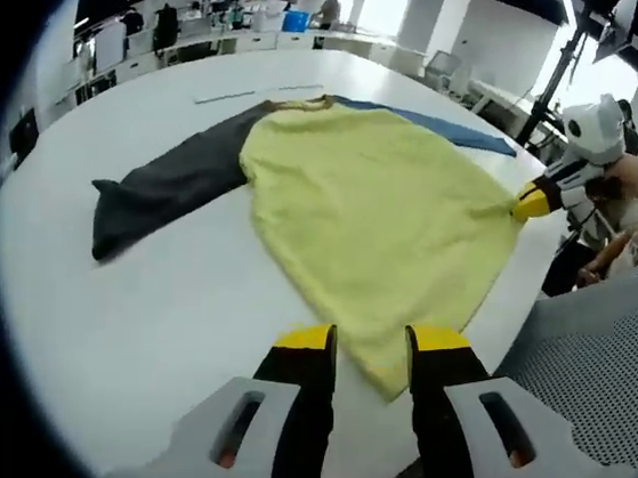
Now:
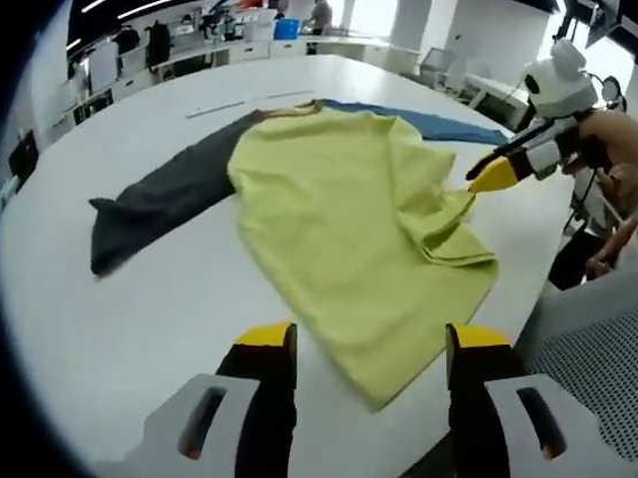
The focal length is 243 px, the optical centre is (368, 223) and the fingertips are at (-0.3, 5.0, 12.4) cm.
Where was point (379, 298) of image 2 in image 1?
[393, 294]
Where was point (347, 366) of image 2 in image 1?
[361, 357]
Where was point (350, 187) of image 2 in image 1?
[365, 185]
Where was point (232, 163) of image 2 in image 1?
[244, 152]
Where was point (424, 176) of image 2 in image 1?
[438, 180]
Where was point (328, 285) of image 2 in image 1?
[344, 280]
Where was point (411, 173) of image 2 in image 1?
[426, 177]
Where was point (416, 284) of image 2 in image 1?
[428, 283]
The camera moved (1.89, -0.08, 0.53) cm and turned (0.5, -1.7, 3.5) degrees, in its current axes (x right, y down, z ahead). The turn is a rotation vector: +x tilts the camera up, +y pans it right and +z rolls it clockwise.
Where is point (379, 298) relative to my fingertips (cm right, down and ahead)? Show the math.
In image 1: (393, 294)
Lens distortion: small
With the camera's turn undone = (393, 294) rotated by (-0.5, 1.7, -3.5) degrees = (405, 295)
Shift in x = 405 - 379 = 26 px
Pixels from centre = 405 - 368 = 37 px
Depth = (focal length * move right - pixels from centre * move ahead) / shift = (243 * 1.89 - 37 * 0.53) / 26 = (459.27 - 19.61) / 26 = 439.66 / 26 = 16.9 cm
Right of the camera ~ 0.8 cm
Down from the camera ~ 5.4 cm
Offset = (right, down, depth) - fingertips = (0.8, 5.4, 16.9) - (-0.3, 5.0, 12.4) = (1.1, 0.4, 4.5) cm
Between the fingers? no
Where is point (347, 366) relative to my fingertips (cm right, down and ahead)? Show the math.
In image 1: (361, 357)
Lens distortion: too large to triangulate
Depth by eye ~ 13.2 cm
Right of the camera ~ -1.3 cm
Down from the camera ~ 8.9 cm
Offset = (right, down, depth) - fingertips = (-1.3, 8.9, 13.2) - (-0.3, 5.0, 12.4) = (-1.0, 3.9, 0.8) cm
Between the fingers? no
